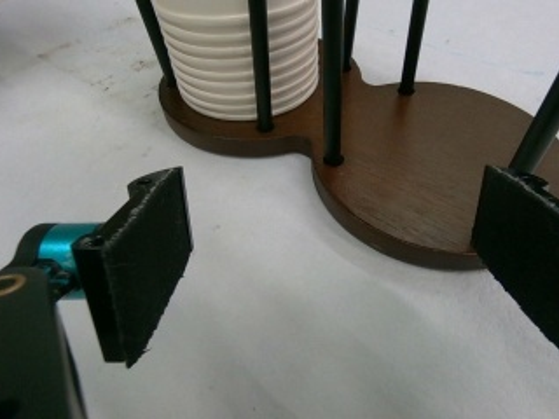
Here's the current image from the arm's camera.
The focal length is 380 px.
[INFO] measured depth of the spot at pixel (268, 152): 17.5 centimeters.
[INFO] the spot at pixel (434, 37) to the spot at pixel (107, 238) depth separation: 17.7 centimeters.
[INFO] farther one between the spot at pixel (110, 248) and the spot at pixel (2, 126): The spot at pixel (2, 126).
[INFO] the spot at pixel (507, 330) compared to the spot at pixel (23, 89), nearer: The spot at pixel (507, 330).
